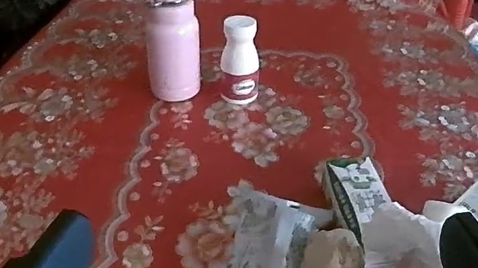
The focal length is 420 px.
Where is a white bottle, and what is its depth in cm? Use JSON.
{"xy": [240, 62], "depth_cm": 50.9}
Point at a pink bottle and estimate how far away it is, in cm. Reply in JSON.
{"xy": [172, 38], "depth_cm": 48.7}
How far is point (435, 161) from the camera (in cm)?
46.4
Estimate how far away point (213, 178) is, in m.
0.428
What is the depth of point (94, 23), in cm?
73.6
